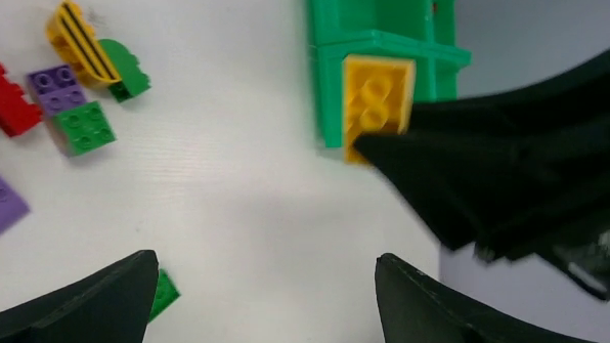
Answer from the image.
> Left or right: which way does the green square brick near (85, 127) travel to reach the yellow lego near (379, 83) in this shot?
right
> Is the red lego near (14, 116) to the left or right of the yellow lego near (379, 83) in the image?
left
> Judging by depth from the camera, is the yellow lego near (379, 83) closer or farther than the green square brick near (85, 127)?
closer
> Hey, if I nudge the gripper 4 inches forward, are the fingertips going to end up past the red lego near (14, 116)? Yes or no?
no
